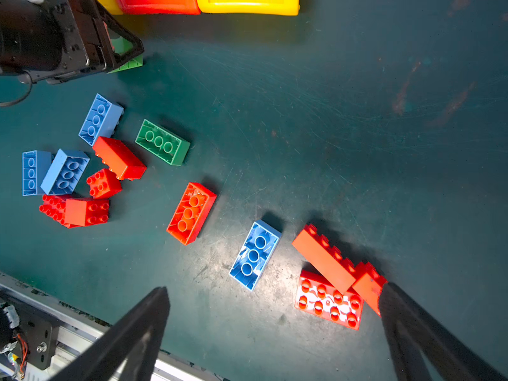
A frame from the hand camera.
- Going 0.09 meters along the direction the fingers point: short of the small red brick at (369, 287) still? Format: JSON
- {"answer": false}
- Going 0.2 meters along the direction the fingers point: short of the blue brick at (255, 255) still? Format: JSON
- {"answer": false}
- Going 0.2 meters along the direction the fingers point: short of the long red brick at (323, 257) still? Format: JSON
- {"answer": false}
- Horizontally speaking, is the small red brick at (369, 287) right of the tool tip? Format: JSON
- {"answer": true}
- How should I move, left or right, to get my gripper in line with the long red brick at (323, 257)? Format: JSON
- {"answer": "right"}
